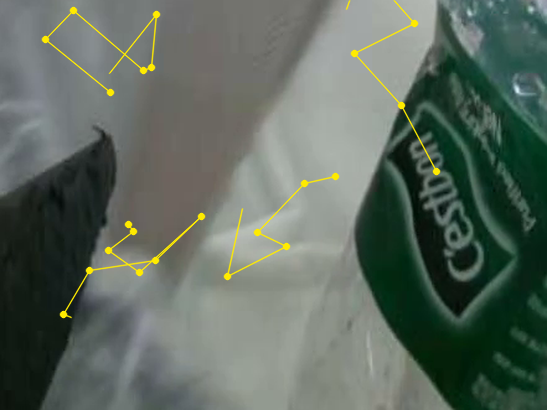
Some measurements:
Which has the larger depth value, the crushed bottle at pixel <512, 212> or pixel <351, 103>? Pixel <351, 103>
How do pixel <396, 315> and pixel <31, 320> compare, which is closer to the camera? Pixel <31, 320>
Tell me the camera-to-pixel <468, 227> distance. 11 cm
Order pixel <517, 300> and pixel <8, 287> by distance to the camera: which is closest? Pixel <8, 287>
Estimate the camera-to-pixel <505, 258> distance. 11 cm
